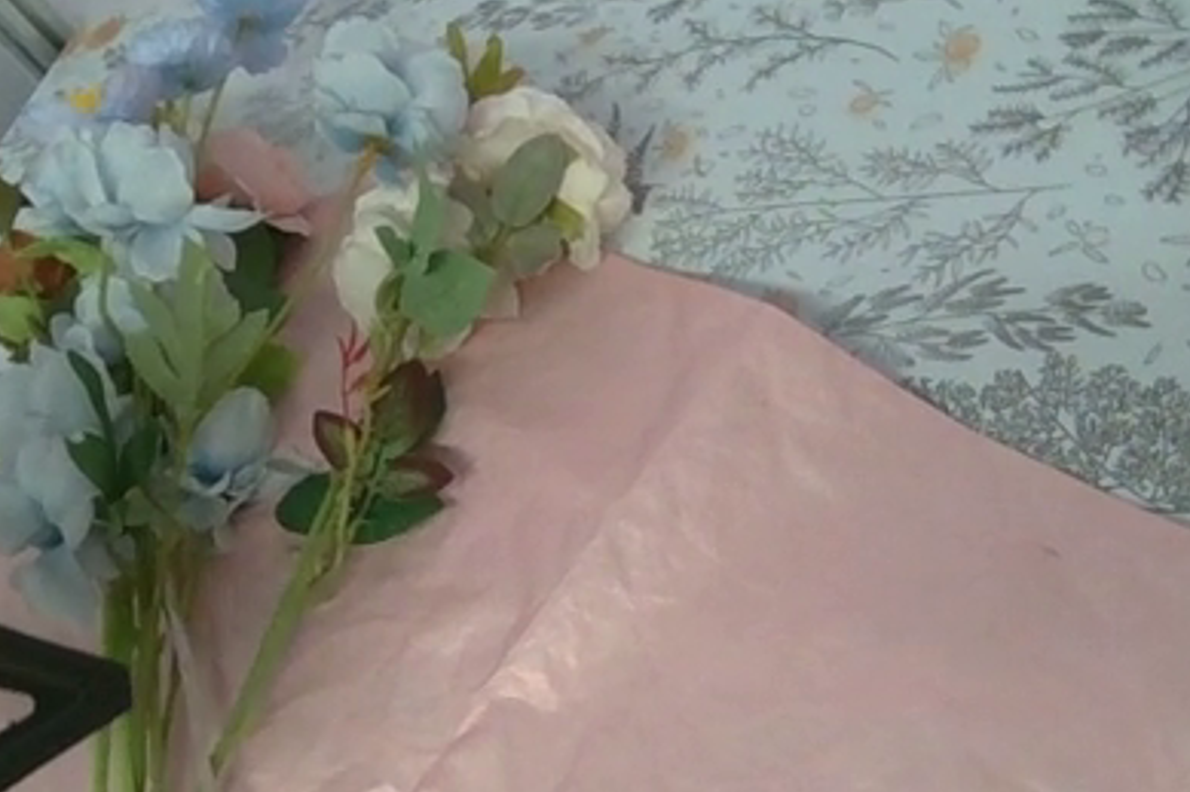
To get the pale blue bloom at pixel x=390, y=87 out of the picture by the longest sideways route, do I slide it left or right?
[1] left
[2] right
[2]
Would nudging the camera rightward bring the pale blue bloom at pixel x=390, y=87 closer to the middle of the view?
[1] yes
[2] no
[2]
